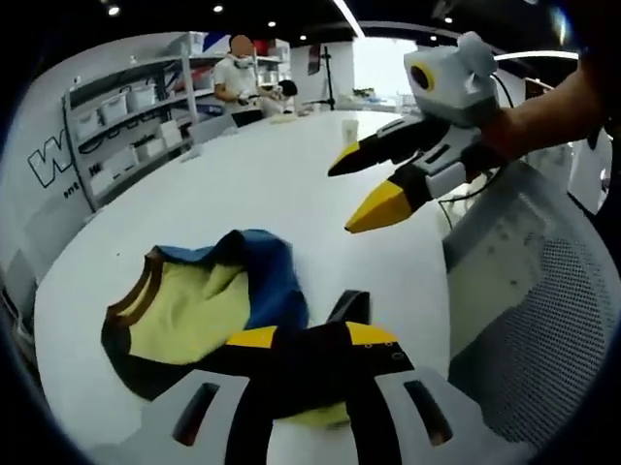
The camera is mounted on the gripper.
the table at pixel (291, 184) depth value: 45 centimeters.
the garment at pixel (209, 315) depth (from camera): 16 centimeters.
depth offset the point at (307, 174) relative to the point at (438, 257): 23 centimeters.
